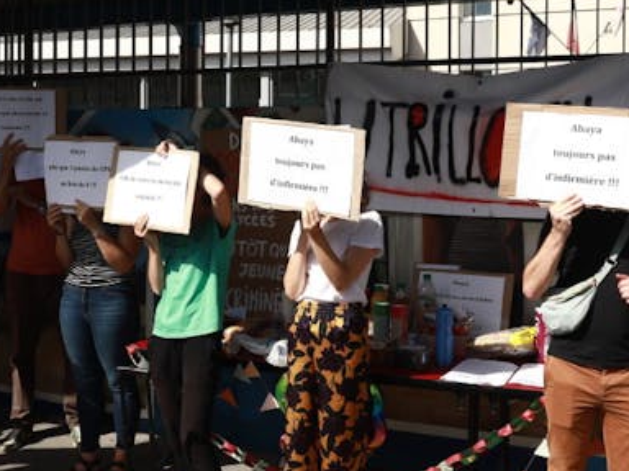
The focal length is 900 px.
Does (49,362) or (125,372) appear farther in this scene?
(49,362)

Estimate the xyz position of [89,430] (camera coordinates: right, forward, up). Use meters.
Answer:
(-1.37, 5.50, -1.19)

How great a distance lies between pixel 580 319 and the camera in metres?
3.92

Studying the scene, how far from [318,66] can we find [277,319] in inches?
67.7

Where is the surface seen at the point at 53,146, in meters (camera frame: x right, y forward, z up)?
(-1.51, 5.13, 0.52)

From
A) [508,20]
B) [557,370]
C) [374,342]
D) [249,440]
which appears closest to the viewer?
[557,370]

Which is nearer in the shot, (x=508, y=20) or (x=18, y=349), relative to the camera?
(x=18, y=349)

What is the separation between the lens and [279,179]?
429 centimetres

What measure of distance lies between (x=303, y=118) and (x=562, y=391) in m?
2.71

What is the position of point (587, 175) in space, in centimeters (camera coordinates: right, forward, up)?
(113, 382, 25)

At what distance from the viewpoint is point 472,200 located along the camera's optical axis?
18.7ft

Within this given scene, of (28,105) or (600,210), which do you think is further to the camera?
(28,105)

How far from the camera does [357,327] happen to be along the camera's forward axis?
438 centimetres

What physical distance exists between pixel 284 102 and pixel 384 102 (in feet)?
34.6

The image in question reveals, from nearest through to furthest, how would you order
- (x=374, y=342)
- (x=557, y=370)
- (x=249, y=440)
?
(x=557, y=370)
(x=374, y=342)
(x=249, y=440)

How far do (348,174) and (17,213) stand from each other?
303 centimetres

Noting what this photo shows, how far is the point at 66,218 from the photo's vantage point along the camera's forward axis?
5494mm

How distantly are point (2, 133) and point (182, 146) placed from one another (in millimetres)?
1226

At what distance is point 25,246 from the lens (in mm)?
6173

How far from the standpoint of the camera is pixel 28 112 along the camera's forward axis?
596 cm

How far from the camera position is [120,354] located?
5225mm

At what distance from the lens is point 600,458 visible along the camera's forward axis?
5484 millimetres

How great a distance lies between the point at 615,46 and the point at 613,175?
17804 millimetres
